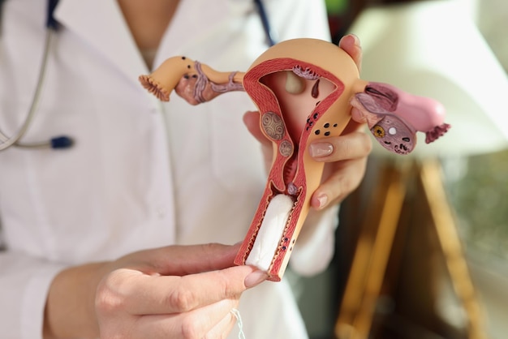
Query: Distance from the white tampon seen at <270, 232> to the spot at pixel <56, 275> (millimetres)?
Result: 180 millimeters.
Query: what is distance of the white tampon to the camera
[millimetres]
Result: 411 millimeters.
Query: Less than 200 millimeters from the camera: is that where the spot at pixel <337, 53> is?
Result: Nope.
